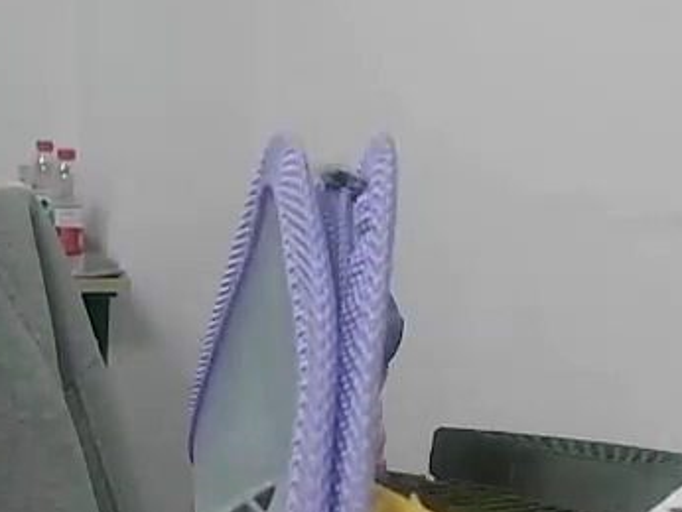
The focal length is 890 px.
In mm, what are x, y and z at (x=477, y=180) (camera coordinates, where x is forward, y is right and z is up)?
(1175, 180, 99)

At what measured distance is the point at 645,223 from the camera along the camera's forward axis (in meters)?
0.934

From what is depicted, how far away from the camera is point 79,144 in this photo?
2075 millimetres

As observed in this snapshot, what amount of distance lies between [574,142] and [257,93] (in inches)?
29.81

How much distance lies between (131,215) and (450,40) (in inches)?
38.29

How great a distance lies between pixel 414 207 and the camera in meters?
1.298

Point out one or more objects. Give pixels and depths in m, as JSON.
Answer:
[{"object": "pouch", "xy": [322, 359], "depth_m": 0.118}]

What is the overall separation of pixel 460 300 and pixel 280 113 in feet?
1.913

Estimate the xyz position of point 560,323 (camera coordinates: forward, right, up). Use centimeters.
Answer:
(103.7, 25.8, -7.9)

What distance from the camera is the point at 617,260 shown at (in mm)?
965

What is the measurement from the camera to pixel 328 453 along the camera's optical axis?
0.112m

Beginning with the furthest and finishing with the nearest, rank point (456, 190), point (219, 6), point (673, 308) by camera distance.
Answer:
point (219, 6)
point (456, 190)
point (673, 308)

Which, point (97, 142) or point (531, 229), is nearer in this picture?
point (531, 229)

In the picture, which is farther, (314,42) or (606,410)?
(314,42)

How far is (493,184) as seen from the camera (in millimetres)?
1147

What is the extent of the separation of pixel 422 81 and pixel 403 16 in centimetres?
11.0

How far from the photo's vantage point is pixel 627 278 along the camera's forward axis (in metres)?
0.950

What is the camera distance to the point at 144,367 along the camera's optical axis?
6.464 feet
